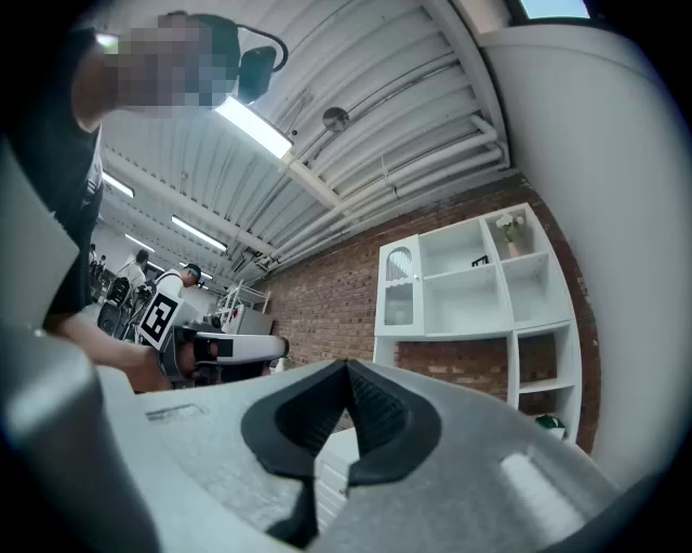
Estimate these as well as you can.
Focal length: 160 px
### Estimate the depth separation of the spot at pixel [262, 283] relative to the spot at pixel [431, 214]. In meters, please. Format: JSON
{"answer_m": 2.47}

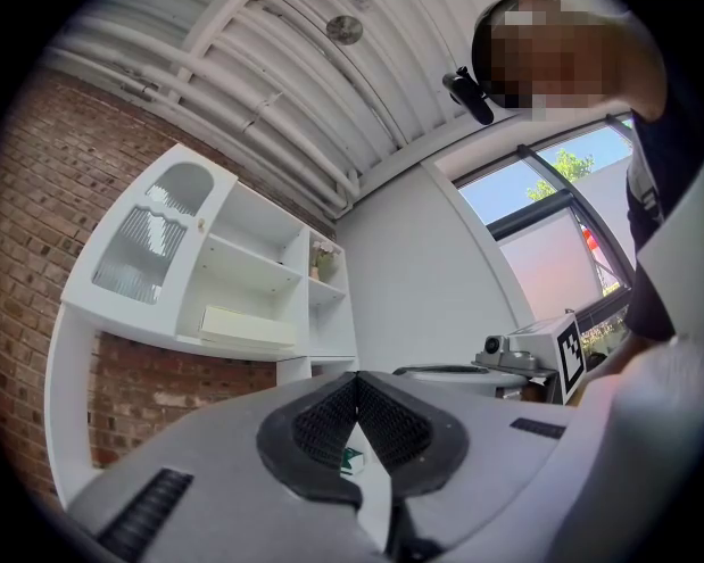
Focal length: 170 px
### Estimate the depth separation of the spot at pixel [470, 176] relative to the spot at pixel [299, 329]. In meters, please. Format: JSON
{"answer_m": 0.74}

